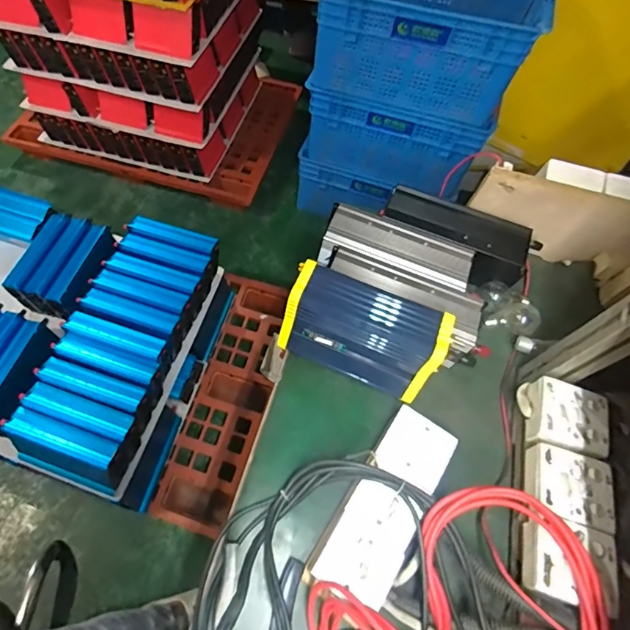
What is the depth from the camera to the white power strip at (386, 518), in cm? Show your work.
Opposite edges: (431, 420), (343, 586)
True size across the view ~ 25.1 cm
Size in pixels = sqrt((431 - 343)**2 + (586 - 420)**2) = 188 px
Focal length ~ 450 px
Distance = focal length * true size / size in pixels = 450 * 25.1 / 188 = 60.1 cm
